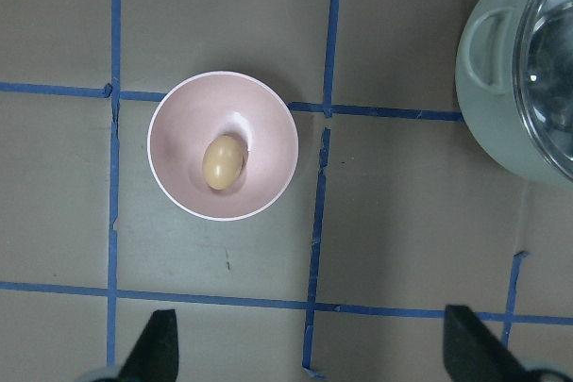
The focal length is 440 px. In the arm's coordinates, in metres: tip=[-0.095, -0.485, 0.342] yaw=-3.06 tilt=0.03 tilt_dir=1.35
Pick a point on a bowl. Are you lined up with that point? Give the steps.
Bowl: pixel (212, 105)
Where the gripper would land: (288, 181)
Offset right in the picture ~ -0.082 m
Offset up in the picture ~ 0.077 m
Picture right, in the arm's axes = (cos(yaw), sin(yaw)) = (cos(-3.06), sin(-3.06)) = (-0.997, -0.082)
Picture up, in the arm's axes = (-sin(yaw), cos(yaw)) = (0.082, -0.997)
Move = offset right * picture right + offset up * picture up = -0.082 * (-0.997, -0.082) + 0.077 * (0.082, -0.997) = (0.088, -0.070) m
New position = tip + move = (-0.095, -0.485) + (0.088, -0.070) = (-0.007, -0.555) m
Length of the move = sqrt(0.088**2 + (-0.070)**2) = 0.112 m
Lined up (within 0.02 m)? 0.112 >= 0.02, so no
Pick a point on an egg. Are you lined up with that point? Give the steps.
Egg: pixel (224, 157)
Where the gripper would land: (288, 181)
Offset right in the picture ~ -0.067 m
Offset up in the picture ~ 0.022 m
Picture right, in the arm's axes = (cos(yaw), sin(yaw)) = (cos(-3.06), sin(-3.06)) = (-0.997, -0.082)
Picture up, in the arm's axes = (-sin(yaw), cos(yaw)) = (0.082, -0.997)
Move = offset right * picture right + offset up * picture up = -0.067 * (-0.997, -0.082) + 0.022 * (0.082, -0.997) = (0.069, -0.016) m
New position = tip + move = (-0.095, -0.485) + (0.069, -0.016) = (-0.026, -0.501) m
Length of the move = sqrt(0.069**2 + (-0.016)**2) = 0.071 m
Lined up (within 0.02 m)? 0.071 >= 0.02, so no
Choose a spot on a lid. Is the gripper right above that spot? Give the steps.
Lid: pixel (542, 66)
Where the gripper would land: (288, 181)
Offset right in the picture ~ 0.262 m
Offset up in the picture ~ 0.113 m
Picture right, in the arm's axes = (cos(yaw), sin(yaw)) = (cos(-3.06), sin(-3.06)) = (-0.997, -0.082)
Picture up, in the arm's axes = (-sin(yaw), cos(yaw)) = (0.082, -0.997)
Move = offset right * picture right + offset up * picture up = 0.262 * (-0.997, -0.082) + 0.113 * (0.082, -0.997) = (-0.252, -0.134) m
New position = tip + move = (-0.095, -0.485) + (-0.252, -0.134) = (-0.347, -0.619) m
Length of the move = sqrt((-0.252)**2 + (-0.134)**2) = 0.285 m
Lined up (within 0.02 m)? 0.285 >= 0.02, so no
